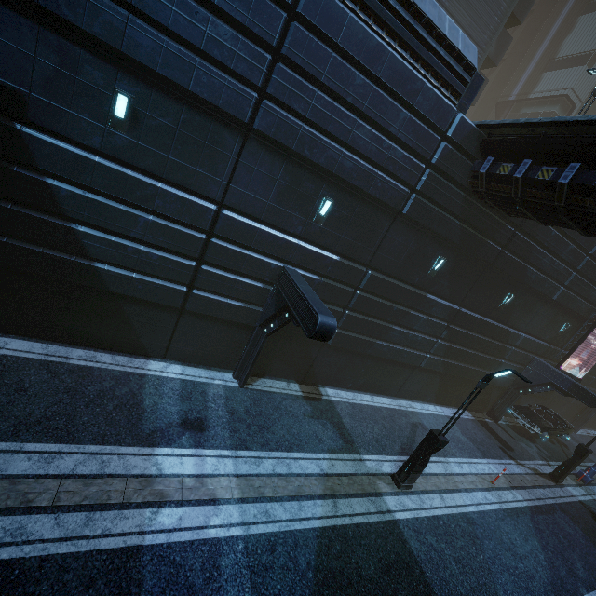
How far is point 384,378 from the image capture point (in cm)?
1536

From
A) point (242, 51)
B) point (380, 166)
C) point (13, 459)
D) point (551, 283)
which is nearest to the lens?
point (13, 459)

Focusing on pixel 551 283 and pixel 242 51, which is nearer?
pixel 242 51

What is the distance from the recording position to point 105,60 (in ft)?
22.6

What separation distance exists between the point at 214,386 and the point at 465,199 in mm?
11843

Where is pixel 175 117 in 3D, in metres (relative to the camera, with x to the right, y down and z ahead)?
(-3.19, -4.70, 7.77)

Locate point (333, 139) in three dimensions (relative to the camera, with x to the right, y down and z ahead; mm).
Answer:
(1095, -4849, 9102)

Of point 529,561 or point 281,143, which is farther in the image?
point 529,561

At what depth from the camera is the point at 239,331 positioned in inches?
448

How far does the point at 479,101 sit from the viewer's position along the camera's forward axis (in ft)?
143

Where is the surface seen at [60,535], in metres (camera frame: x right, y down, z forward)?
(-4.44, 4.44, 5.59)

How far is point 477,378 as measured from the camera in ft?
58.1

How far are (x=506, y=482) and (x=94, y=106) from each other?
20718mm

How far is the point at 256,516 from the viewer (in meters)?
7.48

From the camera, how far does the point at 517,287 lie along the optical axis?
15281 millimetres

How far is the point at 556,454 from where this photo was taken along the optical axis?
19.4 meters

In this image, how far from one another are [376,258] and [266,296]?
15.1ft

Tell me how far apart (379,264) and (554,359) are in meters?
16.5

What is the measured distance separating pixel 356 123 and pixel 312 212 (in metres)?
2.92

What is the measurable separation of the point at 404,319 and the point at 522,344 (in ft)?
31.0

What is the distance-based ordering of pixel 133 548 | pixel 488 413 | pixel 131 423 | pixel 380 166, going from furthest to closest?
pixel 488 413 > pixel 380 166 > pixel 131 423 > pixel 133 548

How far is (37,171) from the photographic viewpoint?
24.3ft

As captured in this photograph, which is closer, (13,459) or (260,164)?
(13,459)
